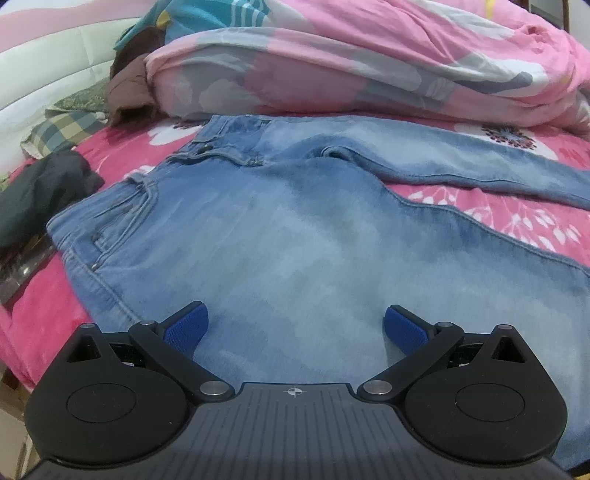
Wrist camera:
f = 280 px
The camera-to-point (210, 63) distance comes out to 0.387 m.
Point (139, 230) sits 0.199 m from the camera.
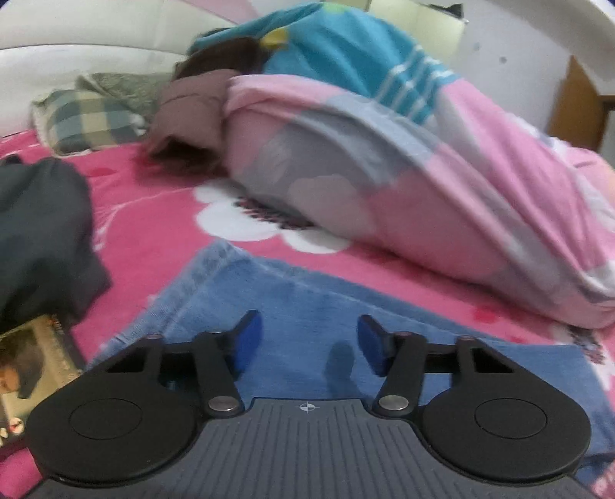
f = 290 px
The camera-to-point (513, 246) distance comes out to 0.290 m.
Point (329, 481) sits 0.039 m from the camera.
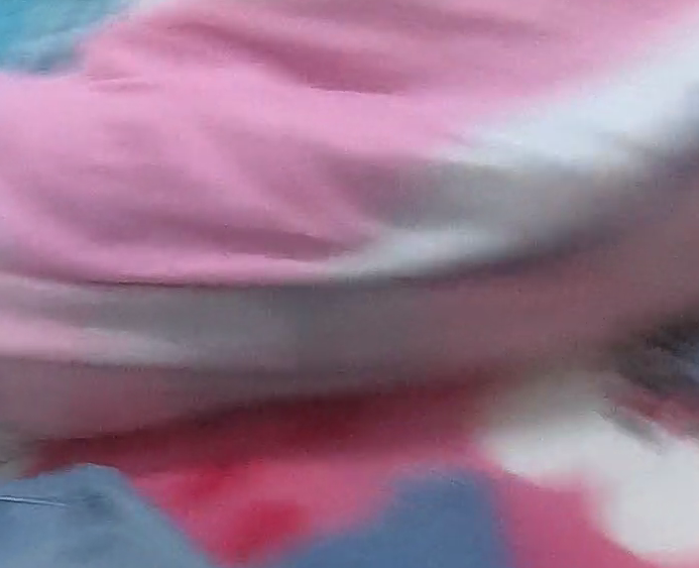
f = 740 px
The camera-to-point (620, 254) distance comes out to 0.343 m.
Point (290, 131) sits 0.345 m from the camera.
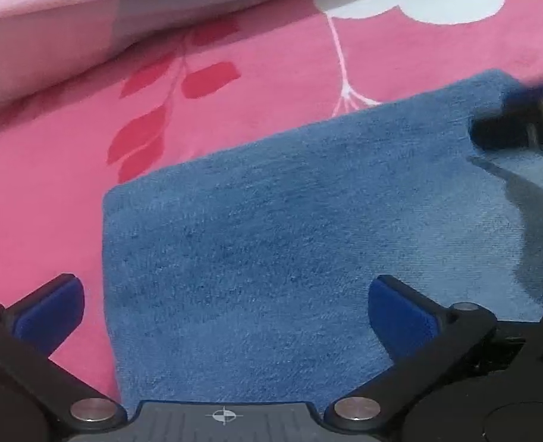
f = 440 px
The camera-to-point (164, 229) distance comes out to 0.167 m.
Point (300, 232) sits 0.164 m from the camera.
